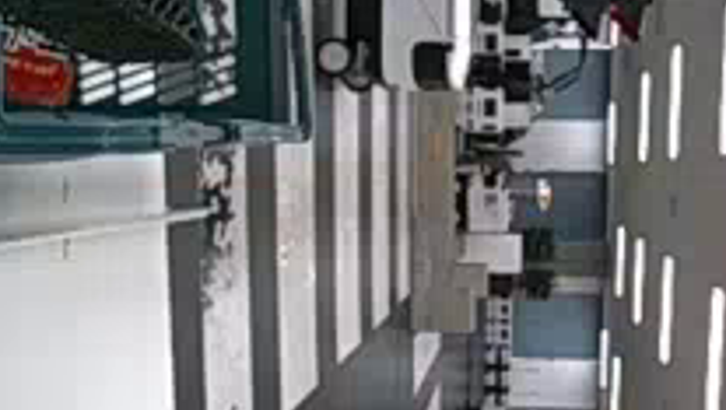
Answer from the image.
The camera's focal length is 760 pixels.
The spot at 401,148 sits 6.113 m from the camera.
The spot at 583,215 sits 11.449 m from the camera.
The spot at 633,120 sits 10.441 m from the camera.
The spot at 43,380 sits 0.516 m from the camera.
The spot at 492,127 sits 9.452 m from the camera.
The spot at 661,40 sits 8.925 m from the camera.
